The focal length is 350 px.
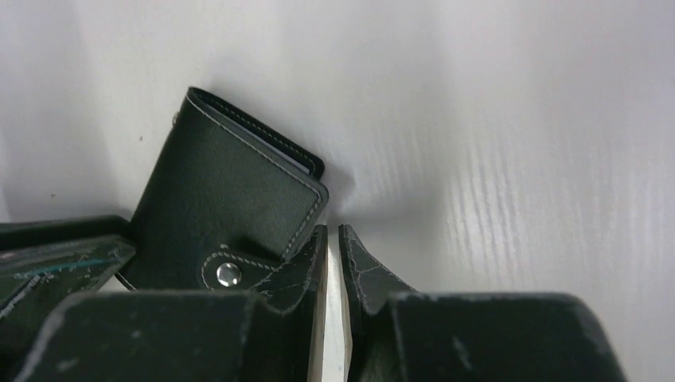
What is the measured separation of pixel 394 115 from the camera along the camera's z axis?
0.14m

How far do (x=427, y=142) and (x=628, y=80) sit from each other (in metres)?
0.07

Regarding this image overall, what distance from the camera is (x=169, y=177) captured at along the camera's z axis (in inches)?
6.10

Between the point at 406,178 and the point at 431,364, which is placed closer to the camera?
the point at 431,364

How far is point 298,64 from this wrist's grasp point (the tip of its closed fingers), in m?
0.07

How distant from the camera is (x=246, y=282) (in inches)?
5.76

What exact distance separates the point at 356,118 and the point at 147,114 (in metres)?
0.11

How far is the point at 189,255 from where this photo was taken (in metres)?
0.16

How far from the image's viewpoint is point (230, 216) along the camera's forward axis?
0.15 meters

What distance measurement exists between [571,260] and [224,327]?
145 mm

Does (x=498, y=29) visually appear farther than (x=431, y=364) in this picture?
Yes

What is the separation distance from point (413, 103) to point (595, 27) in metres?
0.07

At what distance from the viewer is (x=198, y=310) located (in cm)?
3.3

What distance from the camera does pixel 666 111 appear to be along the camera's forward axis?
0.395 feet

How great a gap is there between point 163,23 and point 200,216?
0.315ft

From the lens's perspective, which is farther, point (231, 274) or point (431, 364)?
point (231, 274)

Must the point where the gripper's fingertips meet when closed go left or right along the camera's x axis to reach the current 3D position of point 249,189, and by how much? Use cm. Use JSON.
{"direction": "left", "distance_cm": 3.4}

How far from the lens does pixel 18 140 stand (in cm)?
19.6

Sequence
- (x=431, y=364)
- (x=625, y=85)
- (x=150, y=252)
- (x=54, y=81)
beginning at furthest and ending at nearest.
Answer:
(x=54, y=81) > (x=150, y=252) > (x=625, y=85) > (x=431, y=364)

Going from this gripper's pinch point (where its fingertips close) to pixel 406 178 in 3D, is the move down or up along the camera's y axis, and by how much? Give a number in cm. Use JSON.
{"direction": "up", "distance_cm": 2.3}

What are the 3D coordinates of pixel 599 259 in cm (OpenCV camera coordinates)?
(10.2, 2.6, 13.1)

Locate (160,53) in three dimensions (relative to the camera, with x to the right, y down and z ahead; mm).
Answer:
(-86, -68, 167)

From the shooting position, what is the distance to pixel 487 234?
0.14 metres

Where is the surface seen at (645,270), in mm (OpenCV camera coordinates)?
(116, 30, 128)

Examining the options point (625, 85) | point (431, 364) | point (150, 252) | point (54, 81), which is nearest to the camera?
point (431, 364)

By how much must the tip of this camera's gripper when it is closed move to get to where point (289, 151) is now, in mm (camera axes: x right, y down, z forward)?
(-19, -34, 0)

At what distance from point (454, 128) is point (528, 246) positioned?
5.6cm
